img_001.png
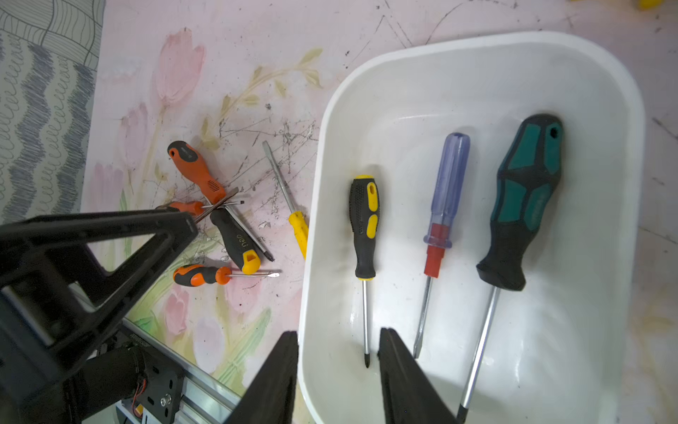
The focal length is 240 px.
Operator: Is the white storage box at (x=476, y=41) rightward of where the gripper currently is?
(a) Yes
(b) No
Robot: (a) Yes
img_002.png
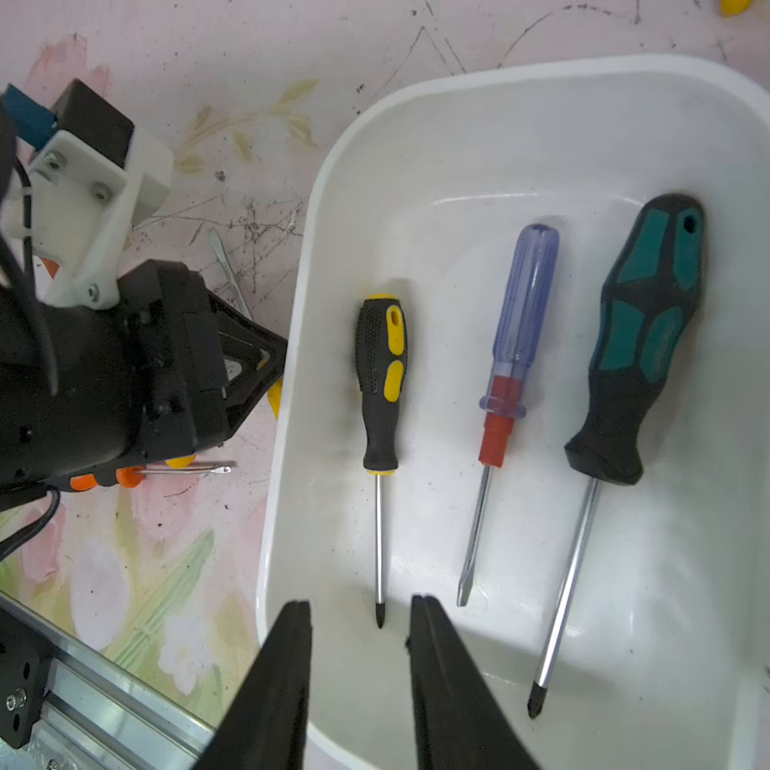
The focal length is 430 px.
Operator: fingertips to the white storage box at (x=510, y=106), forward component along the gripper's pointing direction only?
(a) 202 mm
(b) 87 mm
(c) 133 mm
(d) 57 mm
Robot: (c) 133 mm
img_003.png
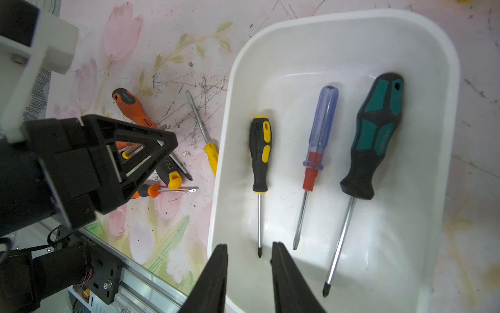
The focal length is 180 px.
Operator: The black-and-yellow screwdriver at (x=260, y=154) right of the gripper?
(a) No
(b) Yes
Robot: (b) Yes
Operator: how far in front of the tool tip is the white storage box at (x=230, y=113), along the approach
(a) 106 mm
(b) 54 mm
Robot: (a) 106 mm
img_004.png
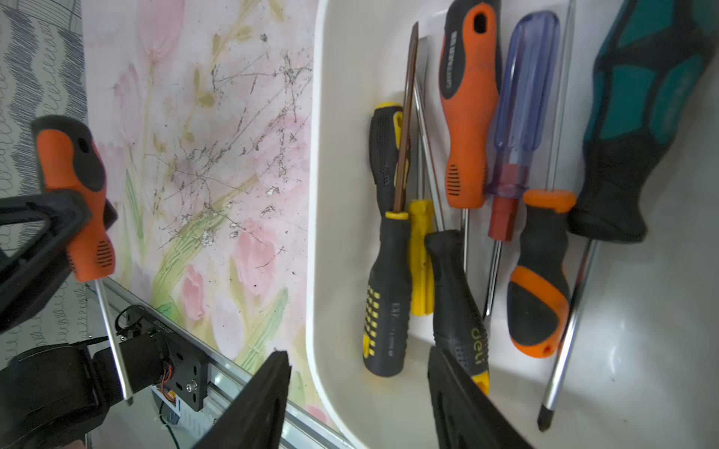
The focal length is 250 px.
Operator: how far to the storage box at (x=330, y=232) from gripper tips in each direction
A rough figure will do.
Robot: left by 16 mm / up by 17 mm / forward by 63 mm
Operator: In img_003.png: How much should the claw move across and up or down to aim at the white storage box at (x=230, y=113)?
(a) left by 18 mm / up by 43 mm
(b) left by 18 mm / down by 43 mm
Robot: (a) left by 18 mm / up by 43 mm
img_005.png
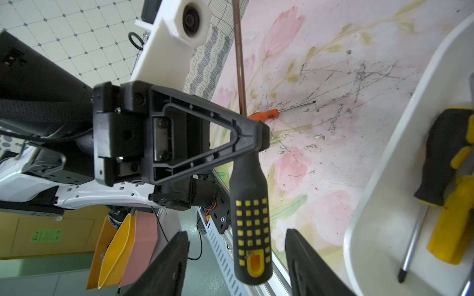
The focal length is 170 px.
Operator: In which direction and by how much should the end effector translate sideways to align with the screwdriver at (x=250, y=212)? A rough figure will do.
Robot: right by 9 mm
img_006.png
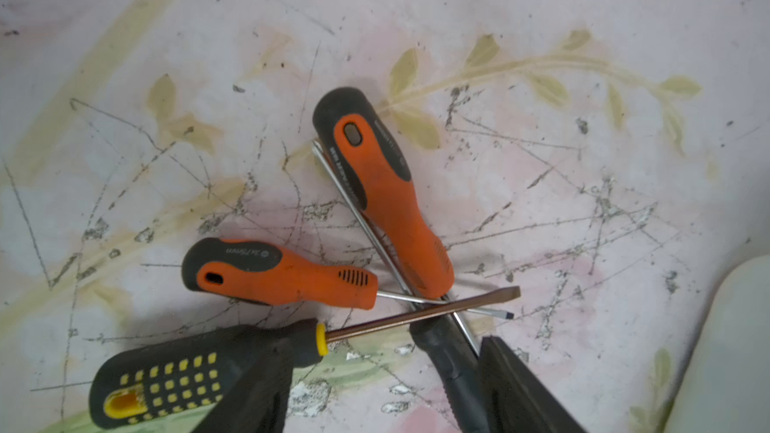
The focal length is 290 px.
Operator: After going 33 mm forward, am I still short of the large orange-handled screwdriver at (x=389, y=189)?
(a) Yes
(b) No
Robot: (a) Yes
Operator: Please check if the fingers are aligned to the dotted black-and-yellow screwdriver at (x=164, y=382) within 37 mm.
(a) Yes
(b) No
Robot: (b) No
